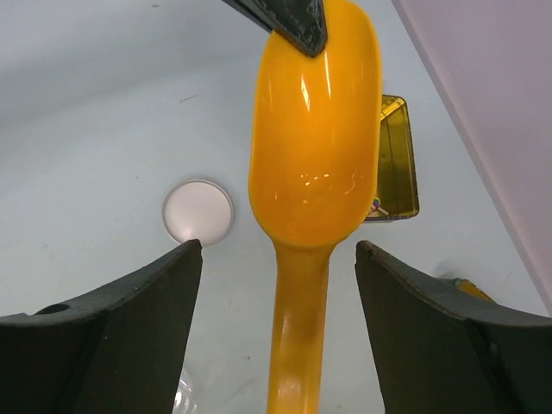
forward gap from the gripper tips along the gripper's axis to the gold tin at [395, 203] = 23 cm
left or right from the jaws to the scoop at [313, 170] = Right
forward gap from the gripper tips along the gripper's axis to the scoop = 3 cm
the gold tin at [395, 203] sideways distance from gripper = Right: 16 cm
